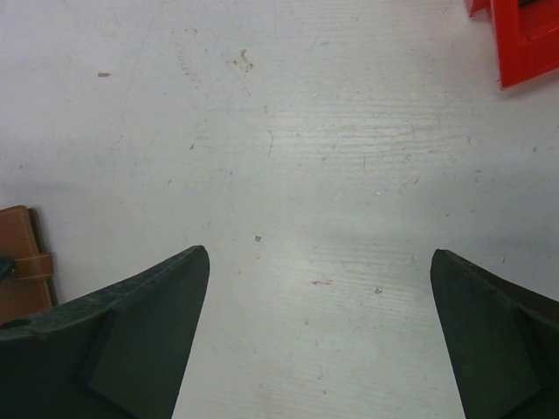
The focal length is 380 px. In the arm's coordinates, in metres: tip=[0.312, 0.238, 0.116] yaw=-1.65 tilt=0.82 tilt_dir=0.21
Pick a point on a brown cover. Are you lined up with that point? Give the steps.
Brown cover: pixel (6, 236)
Going straight down, the gripper lands at: (369, 221)
Offset right in the picture ≈ -0.325 m
Offset up in the picture ≈ -0.024 m
Picture right, in the arm's axes = (cos(yaw), sin(yaw)) = (cos(-1.65), sin(-1.65)) = (-0.079, -0.997)
Picture up, in the arm's axes = (-sin(yaw), cos(yaw)) = (0.997, -0.079)
Move = offset right * picture right + offset up * picture up = -0.325 * (-0.079, -0.997) + (-0.024) * (0.997, -0.079) = (0.002, 0.326) m
Goal = tip + move = (0.312, 0.238) + (0.002, 0.326) = (0.314, 0.564) m
Distance to move = sqrt(0.002^2 + 0.326^2) = 0.326 m
Lined up (within 0.02 m)? 0.326 >= 0.02, so no
